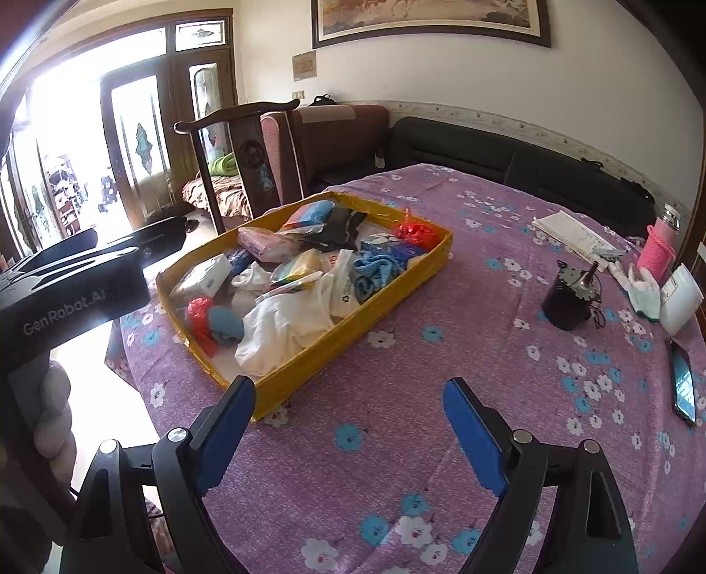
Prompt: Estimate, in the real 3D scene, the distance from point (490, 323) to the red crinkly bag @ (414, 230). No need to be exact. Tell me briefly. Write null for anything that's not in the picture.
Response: Approximately 0.15 meters.

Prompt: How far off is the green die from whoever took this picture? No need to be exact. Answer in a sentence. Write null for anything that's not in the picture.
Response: null

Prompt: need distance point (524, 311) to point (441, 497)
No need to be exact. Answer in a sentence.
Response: My estimate is 0.23 meters.

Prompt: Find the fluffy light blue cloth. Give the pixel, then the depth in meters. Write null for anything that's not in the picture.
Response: (375, 264), 0.27 meters

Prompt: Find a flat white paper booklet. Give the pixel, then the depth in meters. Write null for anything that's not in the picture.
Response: (569, 232), 0.43 meters

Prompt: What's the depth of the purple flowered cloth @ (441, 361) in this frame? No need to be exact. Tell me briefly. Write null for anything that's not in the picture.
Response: Roughly 0.23 meters.

